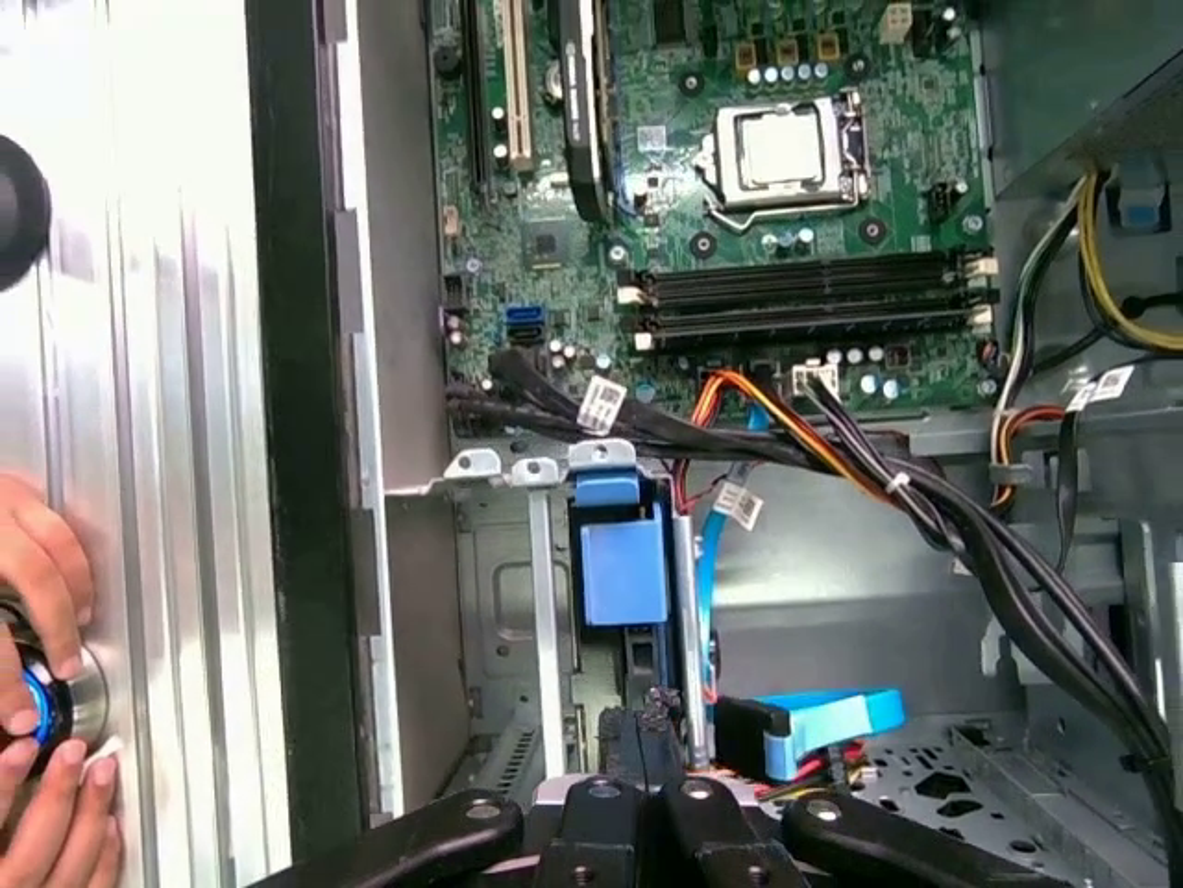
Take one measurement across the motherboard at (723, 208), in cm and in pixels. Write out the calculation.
Actual span ≈ 24.7 cm
Edge pixels: (439, 208), (987, 208)
Span in pixels = 987 - 439 = 548 px
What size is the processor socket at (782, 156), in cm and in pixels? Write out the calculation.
Actual span ≈ 7.6 cm
Edge pixels: (697, 167), (866, 147)
Span in pixels = √((866 - 697)² + (167 - 147)²) = 170 px
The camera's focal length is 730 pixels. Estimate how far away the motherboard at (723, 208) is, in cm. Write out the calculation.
Depth = focal length × actual span / span in pixels = 730 × 24.7 / 548 = 32.9 cm
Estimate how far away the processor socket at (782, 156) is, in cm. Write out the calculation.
Depth = focal length × actual span / span in pixels = 730 × 7.6 / 170 = 32.6 cm
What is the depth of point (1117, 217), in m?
0.33
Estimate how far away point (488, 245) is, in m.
0.34
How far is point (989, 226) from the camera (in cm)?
32.9
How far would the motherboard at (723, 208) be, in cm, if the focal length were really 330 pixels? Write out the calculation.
Depth = focal length × actual span / span in pixels = 330 × 24.7 / 548 = 14.9 cm
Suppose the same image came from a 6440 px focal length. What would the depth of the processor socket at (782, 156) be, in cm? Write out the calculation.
Depth = focal length × actual span / span in pixels = 6440 × 7.6 / 170 = 287.9 cm
